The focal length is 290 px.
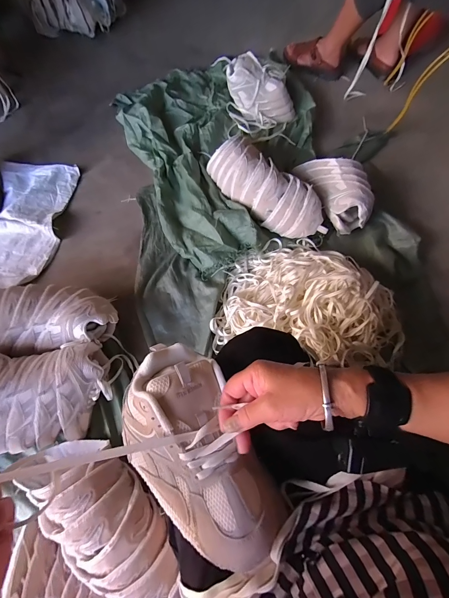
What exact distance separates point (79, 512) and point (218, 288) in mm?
578

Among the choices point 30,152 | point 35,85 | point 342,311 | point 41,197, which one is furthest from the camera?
point 35,85

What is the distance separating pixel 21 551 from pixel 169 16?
2265 mm

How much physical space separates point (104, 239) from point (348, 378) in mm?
931

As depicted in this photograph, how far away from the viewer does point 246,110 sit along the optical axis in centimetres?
113.4

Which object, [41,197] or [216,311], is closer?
[216,311]

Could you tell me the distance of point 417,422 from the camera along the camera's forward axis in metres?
0.26

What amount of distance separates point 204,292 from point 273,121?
783 millimetres

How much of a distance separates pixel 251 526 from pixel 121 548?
1.178ft

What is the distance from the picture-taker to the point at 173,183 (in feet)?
3.33

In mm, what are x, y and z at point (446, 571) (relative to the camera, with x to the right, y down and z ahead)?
(153, 188, 199)

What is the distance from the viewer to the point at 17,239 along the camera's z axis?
0.99 m

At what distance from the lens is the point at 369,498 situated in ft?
1.01

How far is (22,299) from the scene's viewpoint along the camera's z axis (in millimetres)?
699

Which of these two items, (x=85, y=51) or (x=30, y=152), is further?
(x=85, y=51)

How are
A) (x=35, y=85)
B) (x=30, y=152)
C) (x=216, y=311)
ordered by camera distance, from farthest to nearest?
(x=35, y=85), (x=30, y=152), (x=216, y=311)

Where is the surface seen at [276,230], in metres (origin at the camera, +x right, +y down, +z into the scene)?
(0.160, -0.213, 0.891)

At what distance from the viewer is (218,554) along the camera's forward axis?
0.28 meters

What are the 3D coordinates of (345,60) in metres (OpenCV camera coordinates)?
(0.558, -1.107, 1.335)

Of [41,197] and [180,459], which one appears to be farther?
[41,197]

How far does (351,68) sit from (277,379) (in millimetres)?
1627

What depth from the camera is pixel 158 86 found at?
119.7 cm

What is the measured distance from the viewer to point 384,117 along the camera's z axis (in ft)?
3.92
